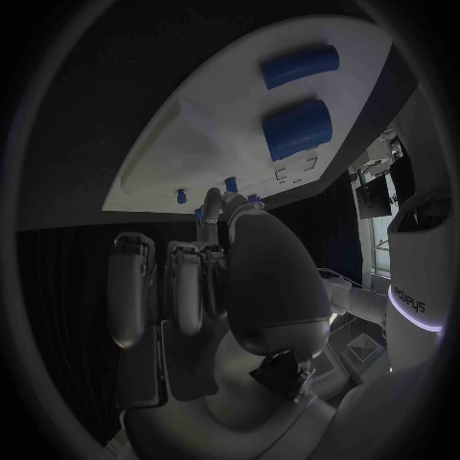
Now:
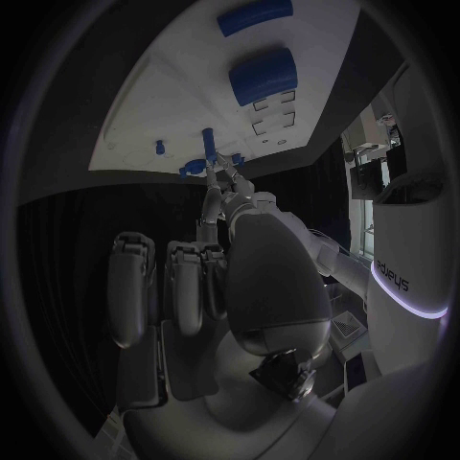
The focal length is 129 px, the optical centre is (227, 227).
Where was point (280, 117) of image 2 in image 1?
[302, 163]
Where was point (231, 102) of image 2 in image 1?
[256, 150]
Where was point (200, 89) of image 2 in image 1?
[228, 139]
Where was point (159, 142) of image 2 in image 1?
[180, 191]
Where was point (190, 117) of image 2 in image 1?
[215, 167]
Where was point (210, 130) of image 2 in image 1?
[233, 179]
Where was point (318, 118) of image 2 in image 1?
[333, 155]
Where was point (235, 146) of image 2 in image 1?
[252, 188]
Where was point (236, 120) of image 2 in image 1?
[257, 166]
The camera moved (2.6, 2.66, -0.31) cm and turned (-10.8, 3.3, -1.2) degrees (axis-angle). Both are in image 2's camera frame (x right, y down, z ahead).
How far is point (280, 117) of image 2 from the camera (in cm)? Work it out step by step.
In image 1: (302, 163)
Lens distortion: too large to triangulate
Depth ≈ 15.7 cm
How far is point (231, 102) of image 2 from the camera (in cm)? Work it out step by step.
In image 1: (256, 150)
Lens distortion: too large to triangulate
Depth ≈ 14.0 cm
